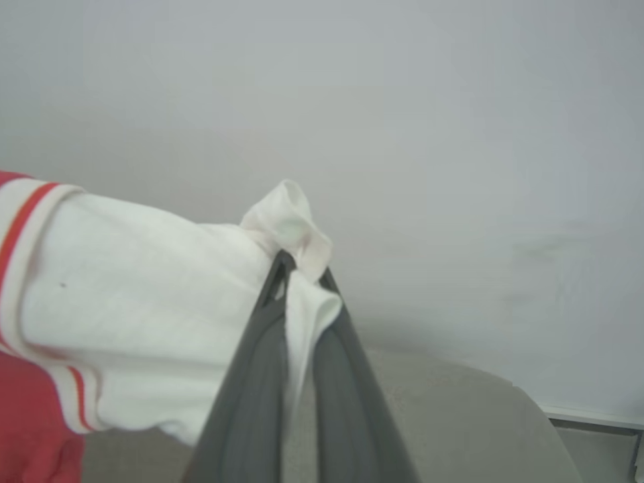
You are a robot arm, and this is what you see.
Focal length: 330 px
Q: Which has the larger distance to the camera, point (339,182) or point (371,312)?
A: It would be point (371,312).
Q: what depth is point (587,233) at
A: 45.3 centimeters.
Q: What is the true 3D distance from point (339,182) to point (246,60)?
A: Roughly 17.3 centimeters.
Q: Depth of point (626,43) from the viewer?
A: Point (626,43) sits about 32.2 centimeters away.
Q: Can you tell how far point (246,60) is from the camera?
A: The camera is 33.0 centimeters from point (246,60).
